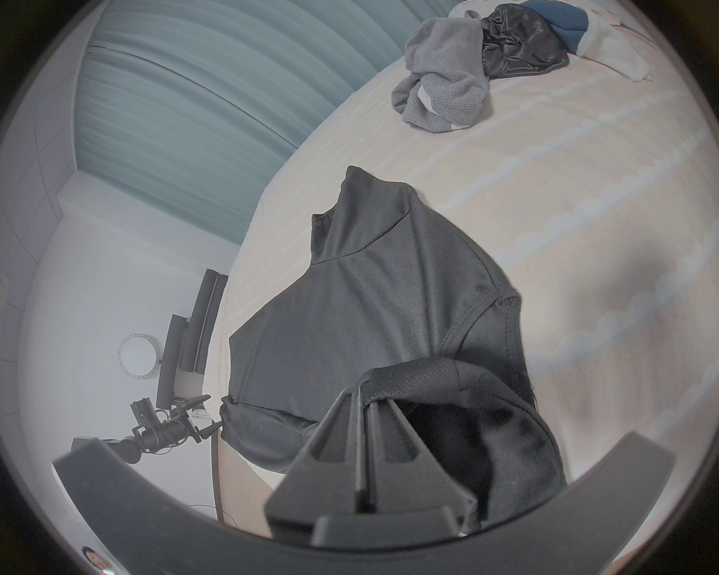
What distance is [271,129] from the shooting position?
3.640 ft

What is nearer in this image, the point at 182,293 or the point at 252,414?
the point at 252,414

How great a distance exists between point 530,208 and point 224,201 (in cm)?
237.1

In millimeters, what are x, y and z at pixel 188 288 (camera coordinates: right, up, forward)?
(-1964, -18, 1797)

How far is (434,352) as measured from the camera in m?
0.13

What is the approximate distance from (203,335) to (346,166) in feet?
7.36

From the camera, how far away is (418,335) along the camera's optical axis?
5.74 inches

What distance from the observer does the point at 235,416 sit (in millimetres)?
325

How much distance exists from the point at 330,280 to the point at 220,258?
2.51 meters

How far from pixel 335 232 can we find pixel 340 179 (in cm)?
15.7

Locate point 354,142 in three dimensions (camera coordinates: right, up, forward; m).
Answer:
(-0.011, 0.336, 0.388)

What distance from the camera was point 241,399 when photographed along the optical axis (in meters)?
0.35

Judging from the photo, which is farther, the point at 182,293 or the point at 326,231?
the point at 182,293

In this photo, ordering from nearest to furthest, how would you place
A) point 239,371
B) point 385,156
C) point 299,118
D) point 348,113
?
point 385,156 < point 239,371 < point 348,113 < point 299,118

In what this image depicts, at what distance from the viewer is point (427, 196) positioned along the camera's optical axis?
0.625 ft

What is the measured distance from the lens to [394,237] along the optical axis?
0.652ft

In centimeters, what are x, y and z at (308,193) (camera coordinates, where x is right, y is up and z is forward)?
(-13.0, 24.2, 46.3)

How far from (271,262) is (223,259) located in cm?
222.4

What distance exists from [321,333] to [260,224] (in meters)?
0.80

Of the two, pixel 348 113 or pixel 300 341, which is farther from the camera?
pixel 348 113

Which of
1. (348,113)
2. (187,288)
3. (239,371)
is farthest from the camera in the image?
(187,288)

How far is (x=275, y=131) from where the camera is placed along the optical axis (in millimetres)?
1122

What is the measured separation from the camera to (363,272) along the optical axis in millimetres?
216
